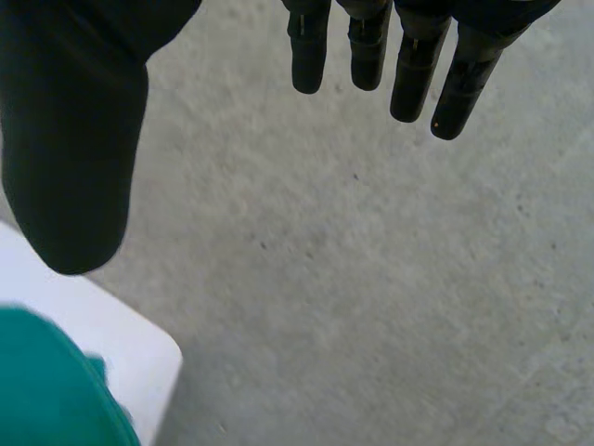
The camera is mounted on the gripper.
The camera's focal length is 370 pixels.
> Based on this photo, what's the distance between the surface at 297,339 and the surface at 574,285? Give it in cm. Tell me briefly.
Somewhere around 50 cm.
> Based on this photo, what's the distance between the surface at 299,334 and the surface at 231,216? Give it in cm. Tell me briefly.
Somewhere around 23 cm.
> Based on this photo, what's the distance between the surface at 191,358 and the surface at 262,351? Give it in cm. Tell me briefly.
Somewhere around 12 cm.
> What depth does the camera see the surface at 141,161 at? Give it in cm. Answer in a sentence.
That's 54 cm.
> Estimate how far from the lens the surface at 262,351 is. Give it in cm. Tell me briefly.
About 61 cm.
